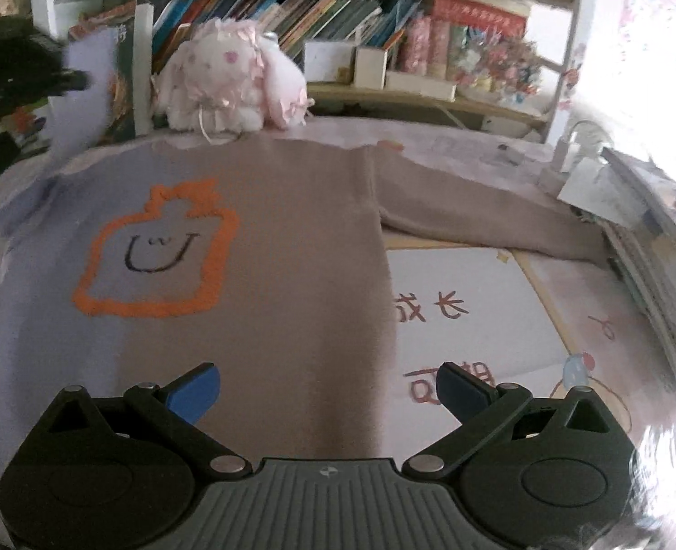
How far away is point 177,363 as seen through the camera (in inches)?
7.44

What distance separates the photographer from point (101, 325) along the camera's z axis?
0.655 ft

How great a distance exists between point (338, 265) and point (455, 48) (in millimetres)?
516

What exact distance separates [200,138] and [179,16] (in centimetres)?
26.4

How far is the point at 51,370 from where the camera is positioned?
168 mm

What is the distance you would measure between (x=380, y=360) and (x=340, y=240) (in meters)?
0.114

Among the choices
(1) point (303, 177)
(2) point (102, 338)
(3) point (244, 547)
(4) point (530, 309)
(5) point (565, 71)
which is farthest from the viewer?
(5) point (565, 71)

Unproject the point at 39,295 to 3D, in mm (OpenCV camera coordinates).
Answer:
(-260, 15, 210)

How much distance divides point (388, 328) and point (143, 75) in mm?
511

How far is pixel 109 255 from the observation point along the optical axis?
0.818 ft

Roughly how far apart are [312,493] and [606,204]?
0.422m

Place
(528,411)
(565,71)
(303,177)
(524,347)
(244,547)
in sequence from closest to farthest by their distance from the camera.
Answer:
1. (244,547)
2. (528,411)
3. (524,347)
4. (303,177)
5. (565,71)

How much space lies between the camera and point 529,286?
26.9 centimetres

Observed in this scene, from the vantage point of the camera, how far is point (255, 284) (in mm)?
237

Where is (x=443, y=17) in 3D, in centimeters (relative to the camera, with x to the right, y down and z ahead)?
(19.5, -46.7, 46.3)

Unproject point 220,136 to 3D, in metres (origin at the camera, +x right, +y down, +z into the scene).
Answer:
(-0.165, -0.197, 0.431)

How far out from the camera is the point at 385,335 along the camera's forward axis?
207 mm

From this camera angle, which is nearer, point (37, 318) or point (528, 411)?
point (528, 411)

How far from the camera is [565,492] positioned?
4.0 cm

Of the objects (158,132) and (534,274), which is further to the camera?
(158,132)

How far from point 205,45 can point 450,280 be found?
41.9 cm

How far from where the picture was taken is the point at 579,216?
0.364 meters

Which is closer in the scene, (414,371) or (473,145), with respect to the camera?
(414,371)
